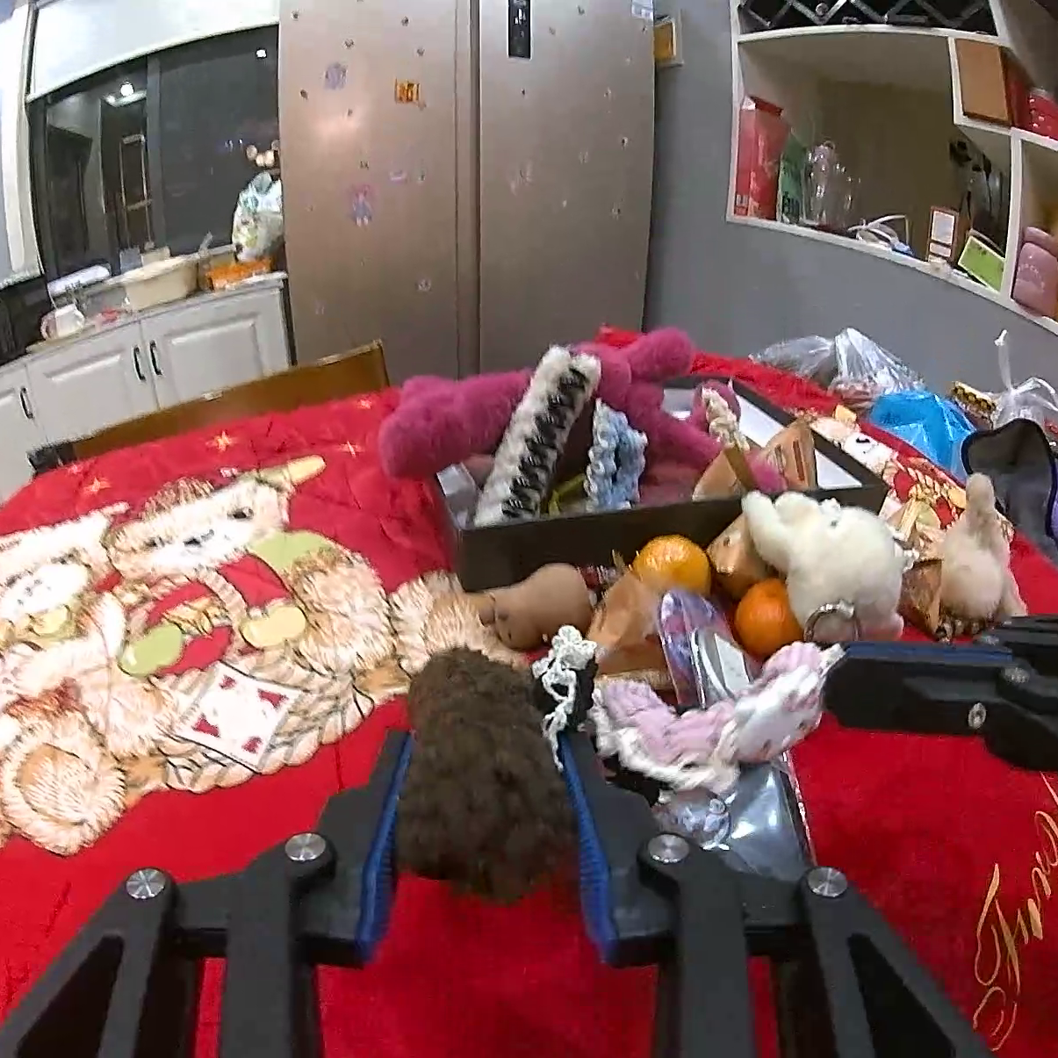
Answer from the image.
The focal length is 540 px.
To end up at the magenta plush toy @ x=443, y=421, should the white plush @ x=834, y=551 be nudged left or right?
left
Is the width of the small brown plush @ x=483, y=805 under 0.01 m? (yes/no)
no
relative to the magenta plush toy @ x=443, y=421, is the small brown plush @ x=483, y=805 down or up in the photo
down
For a robot that picked up the black box @ x=493, y=555, which way would it carry it to reach the white plush @ x=834, y=551, left or right in the frame?
right
Compared with the small brown plush @ x=483, y=805, is the magenta plush toy @ x=443, y=421 closer to the camera or farther from it?
farther
left or right: which way does the small brown plush @ x=483, y=805 go to reach the white plush @ x=834, y=551?
right
